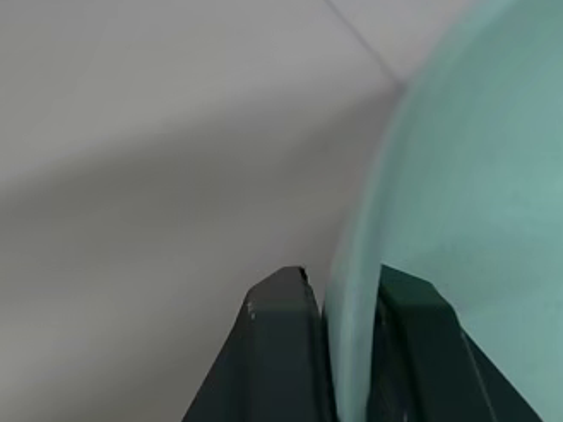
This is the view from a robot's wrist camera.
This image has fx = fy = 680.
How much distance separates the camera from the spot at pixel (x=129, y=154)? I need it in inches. 6.5 inches
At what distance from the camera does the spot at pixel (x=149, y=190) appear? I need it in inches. 6.4 inches
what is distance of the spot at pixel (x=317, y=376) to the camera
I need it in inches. 2.6 inches
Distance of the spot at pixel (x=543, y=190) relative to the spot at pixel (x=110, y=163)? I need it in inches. 3.9 inches
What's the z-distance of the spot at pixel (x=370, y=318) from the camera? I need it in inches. 2.9 inches
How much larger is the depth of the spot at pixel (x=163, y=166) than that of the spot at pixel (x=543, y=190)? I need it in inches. 1.7 inches
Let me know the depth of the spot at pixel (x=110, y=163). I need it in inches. 6.4 inches
